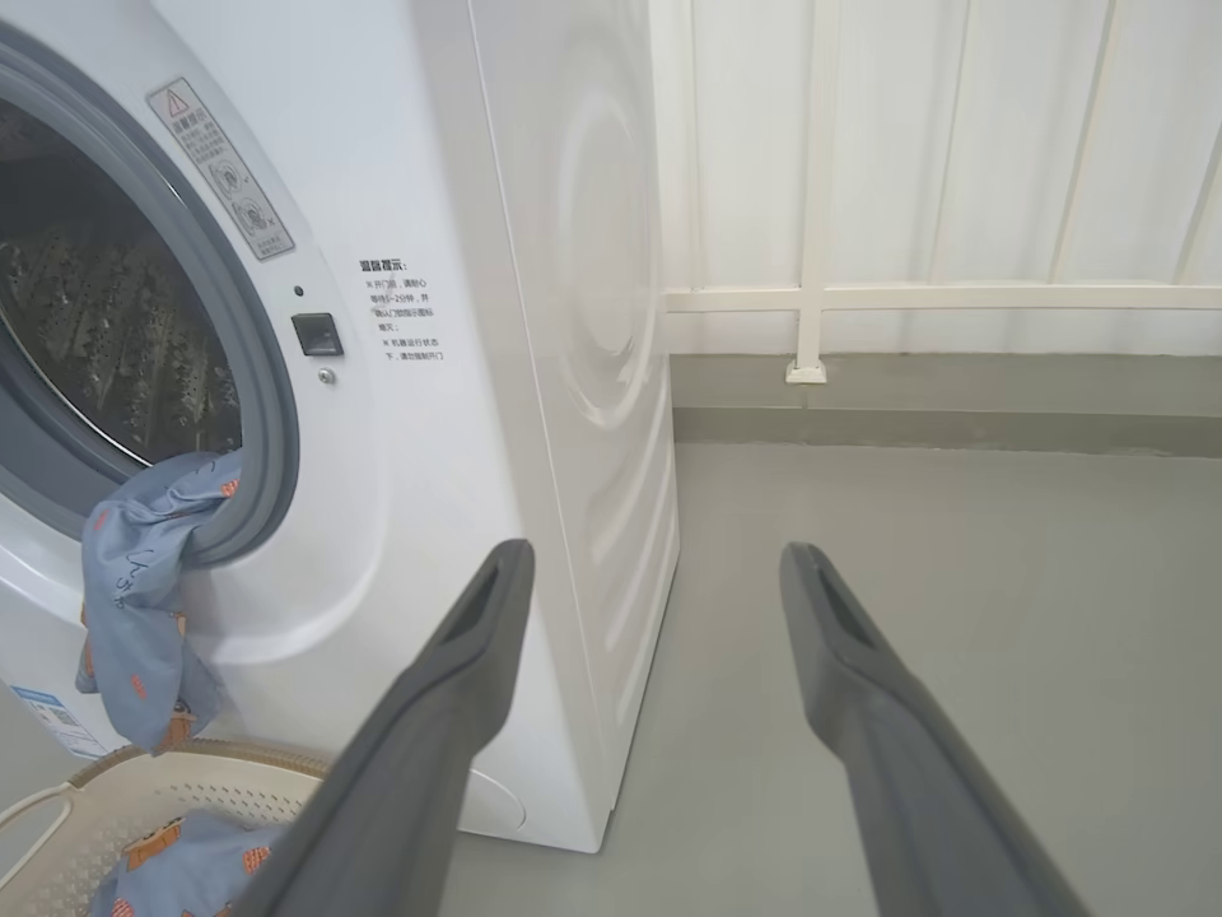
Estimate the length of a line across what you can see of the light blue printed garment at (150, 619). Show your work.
True size ≈ 21.3 cm
Endpoints: (139, 745), (164, 461)
Size in pixels = sqrt((164 - 139)^2 + (745 - 461)^2) = 285 px
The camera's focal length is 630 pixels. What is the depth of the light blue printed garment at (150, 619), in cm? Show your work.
Depth = focal length * true size / size in pixels = 630 * 21.3 / 285 = 47.1 cm
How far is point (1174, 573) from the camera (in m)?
0.76
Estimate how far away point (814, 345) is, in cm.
114.7
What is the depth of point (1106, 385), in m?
1.06
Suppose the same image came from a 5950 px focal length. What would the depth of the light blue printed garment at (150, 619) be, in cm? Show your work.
Depth = focal length * true size / size in pixels = 5950 * 21.3 / 285 = 444.7 cm
